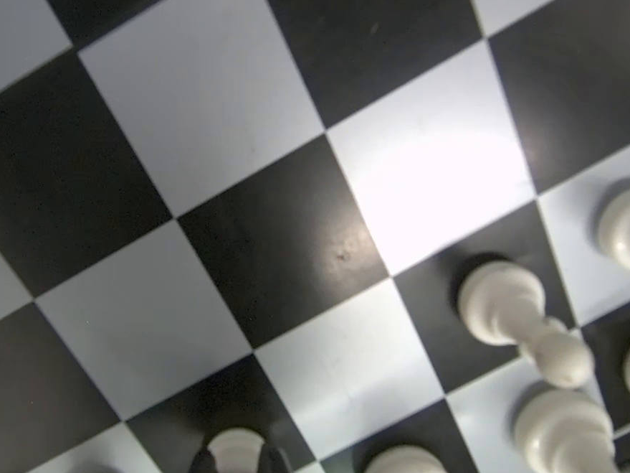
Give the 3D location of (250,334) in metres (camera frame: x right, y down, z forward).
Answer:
(-0.014, 0.019, 0.099)

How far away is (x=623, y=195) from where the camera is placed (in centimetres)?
10.5

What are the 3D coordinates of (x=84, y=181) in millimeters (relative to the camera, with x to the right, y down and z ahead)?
(-42, -9, 81)

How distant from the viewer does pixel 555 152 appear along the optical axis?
3.92 inches

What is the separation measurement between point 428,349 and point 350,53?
6.0 cm

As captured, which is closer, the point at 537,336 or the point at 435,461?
the point at 537,336

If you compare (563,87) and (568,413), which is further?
(568,413)

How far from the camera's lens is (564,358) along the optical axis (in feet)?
0.284

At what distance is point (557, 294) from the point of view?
0.366 ft

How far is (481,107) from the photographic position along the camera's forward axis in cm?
9.3

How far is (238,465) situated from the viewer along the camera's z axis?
0.102 m

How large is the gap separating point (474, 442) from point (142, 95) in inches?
4.05

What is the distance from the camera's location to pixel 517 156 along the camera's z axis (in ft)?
0.322

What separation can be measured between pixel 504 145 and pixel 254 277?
0.174 ft

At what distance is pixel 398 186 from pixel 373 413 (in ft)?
0.159

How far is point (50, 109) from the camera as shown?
76 mm

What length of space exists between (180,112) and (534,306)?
0.239 feet

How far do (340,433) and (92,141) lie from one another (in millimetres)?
79

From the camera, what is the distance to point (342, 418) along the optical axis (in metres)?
0.112

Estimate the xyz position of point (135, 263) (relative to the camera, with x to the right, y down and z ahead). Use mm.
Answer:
(-35, 5, 89)

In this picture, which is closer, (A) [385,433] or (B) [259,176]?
(B) [259,176]
